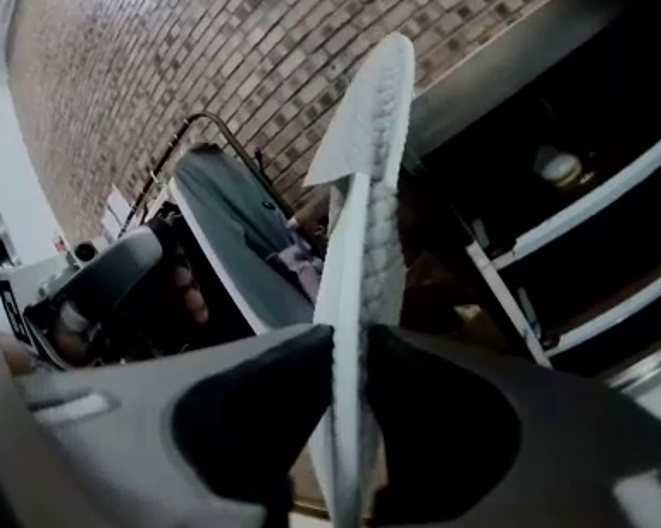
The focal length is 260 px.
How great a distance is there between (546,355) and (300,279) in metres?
0.627

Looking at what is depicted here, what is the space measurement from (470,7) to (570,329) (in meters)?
0.918

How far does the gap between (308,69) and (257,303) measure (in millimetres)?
743

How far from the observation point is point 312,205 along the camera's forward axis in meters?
0.462

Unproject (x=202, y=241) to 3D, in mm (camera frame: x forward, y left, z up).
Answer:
(623, 320, 46)

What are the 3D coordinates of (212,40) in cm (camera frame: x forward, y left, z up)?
(73.0, 49.1, 83.5)

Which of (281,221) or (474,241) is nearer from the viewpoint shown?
(474,241)

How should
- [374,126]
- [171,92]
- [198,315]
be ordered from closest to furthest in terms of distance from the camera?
[374,126]
[198,315]
[171,92]

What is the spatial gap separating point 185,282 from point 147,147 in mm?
1372

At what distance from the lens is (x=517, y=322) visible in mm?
440

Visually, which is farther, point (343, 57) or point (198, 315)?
point (343, 57)

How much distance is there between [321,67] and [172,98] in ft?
2.375

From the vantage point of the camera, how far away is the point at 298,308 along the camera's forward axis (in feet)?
2.014

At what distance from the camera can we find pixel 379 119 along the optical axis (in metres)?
0.115

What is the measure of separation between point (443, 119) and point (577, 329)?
21.89 inches

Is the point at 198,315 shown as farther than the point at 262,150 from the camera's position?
No

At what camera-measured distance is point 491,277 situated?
1.337 ft

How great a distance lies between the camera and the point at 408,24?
540mm

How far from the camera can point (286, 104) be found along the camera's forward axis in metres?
0.791

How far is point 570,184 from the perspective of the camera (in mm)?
359

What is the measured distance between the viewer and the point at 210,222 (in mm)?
600

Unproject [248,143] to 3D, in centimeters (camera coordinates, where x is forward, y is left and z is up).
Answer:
(91.7, 32.8, 45.5)

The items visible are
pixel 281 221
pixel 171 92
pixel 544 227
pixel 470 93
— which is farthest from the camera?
pixel 171 92
